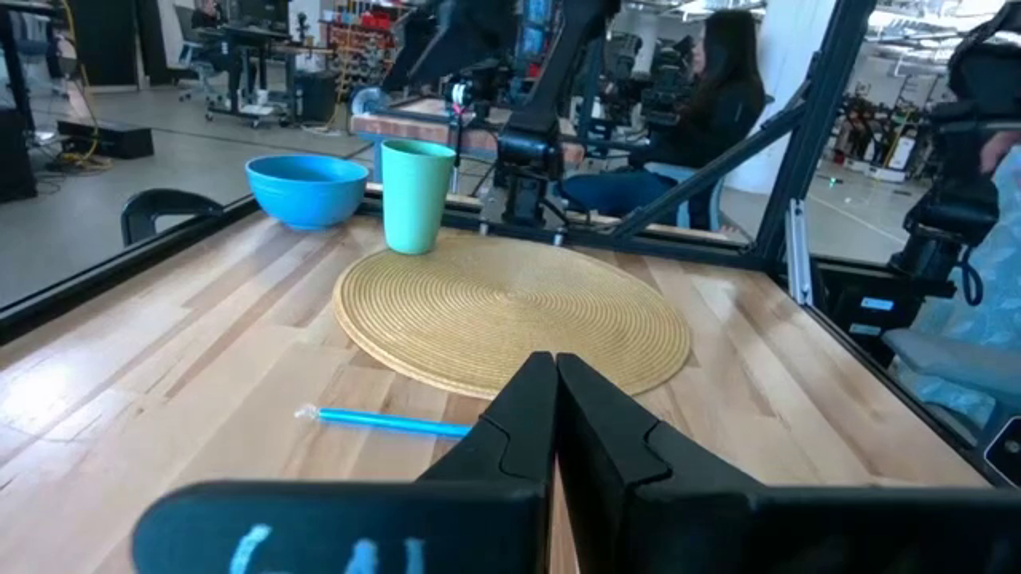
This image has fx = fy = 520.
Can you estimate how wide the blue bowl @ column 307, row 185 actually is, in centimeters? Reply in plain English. My estimate is 13.2 cm.
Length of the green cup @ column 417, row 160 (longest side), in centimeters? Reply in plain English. close to 13.8 cm
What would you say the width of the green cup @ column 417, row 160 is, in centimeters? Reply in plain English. That'd be about 7.1 cm.
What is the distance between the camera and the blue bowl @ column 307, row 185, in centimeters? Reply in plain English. I'd estimate 62.2 cm.
